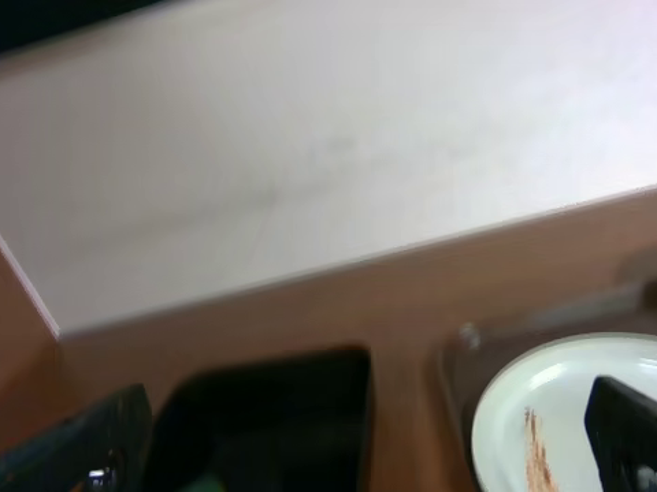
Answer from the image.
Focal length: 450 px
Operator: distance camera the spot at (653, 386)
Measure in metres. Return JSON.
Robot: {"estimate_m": 0.292}
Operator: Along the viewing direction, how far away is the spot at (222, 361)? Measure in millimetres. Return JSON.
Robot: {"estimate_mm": 516}
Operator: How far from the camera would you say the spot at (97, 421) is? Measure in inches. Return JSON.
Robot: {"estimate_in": 3.2}
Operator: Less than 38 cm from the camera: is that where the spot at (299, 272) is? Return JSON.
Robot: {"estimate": false}
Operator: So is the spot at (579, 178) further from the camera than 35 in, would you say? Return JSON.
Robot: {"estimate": false}
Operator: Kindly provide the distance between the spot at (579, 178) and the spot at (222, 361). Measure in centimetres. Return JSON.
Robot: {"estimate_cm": 51.6}
